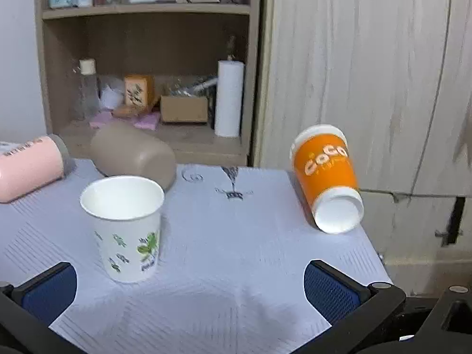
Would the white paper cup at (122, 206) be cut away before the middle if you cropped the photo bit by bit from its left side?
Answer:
Yes
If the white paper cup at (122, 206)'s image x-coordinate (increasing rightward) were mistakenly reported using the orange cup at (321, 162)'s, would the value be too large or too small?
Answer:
Too large
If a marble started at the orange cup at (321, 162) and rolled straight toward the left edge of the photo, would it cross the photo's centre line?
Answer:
Yes
